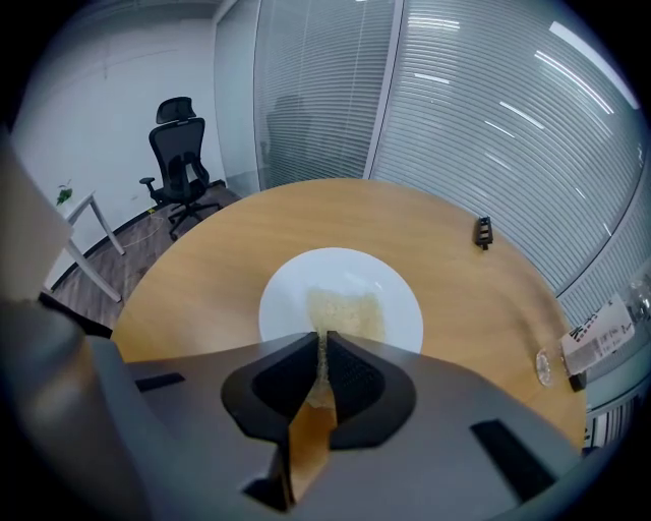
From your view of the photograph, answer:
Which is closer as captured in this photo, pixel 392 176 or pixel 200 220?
pixel 392 176

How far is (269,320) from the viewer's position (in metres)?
0.129

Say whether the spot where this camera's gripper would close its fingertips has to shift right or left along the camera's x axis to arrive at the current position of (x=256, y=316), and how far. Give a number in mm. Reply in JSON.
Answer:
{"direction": "left", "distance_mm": 59}

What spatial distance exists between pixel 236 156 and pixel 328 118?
136.7 cm

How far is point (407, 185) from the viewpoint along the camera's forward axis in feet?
1.957

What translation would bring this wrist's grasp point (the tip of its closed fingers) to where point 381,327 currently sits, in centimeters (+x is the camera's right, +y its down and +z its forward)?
(6.1, 1.4, 3.1)

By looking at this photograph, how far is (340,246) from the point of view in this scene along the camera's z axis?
21.6 cm

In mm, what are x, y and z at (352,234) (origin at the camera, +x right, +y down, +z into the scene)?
(41, -39, 240)

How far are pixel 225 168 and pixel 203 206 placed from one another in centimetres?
75.3

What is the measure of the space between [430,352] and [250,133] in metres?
1.715

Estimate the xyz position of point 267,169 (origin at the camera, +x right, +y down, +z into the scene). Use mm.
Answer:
(-526, -792, 1199)

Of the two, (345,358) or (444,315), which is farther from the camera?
(444,315)

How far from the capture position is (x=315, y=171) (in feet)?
2.911

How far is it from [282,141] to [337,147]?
1.606ft

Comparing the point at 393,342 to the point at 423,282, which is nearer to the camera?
the point at 393,342

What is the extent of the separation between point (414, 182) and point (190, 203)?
1747mm

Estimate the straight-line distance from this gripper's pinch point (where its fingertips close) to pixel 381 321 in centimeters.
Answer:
7.2

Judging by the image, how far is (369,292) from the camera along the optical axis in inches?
6.28

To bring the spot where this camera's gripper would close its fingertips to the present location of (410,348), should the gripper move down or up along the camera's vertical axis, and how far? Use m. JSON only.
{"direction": "down", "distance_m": 0.030}

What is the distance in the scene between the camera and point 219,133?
4.726 ft

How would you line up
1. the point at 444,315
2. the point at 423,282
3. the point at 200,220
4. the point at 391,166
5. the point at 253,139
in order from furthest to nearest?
1. the point at 200,220
2. the point at 253,139
3. the point at 391,166
4. the point at 423,282
5. the point at 444,315

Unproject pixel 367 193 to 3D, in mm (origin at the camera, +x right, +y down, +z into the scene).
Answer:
(110, -173, 382)

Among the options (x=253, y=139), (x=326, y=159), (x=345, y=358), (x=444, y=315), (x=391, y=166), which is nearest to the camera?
(x=345, y=358)

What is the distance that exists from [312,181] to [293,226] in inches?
9.14

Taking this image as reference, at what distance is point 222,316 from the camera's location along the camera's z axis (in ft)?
0.418

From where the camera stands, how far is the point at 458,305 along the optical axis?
0.532 feet

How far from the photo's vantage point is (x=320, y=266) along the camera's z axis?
0.176 m
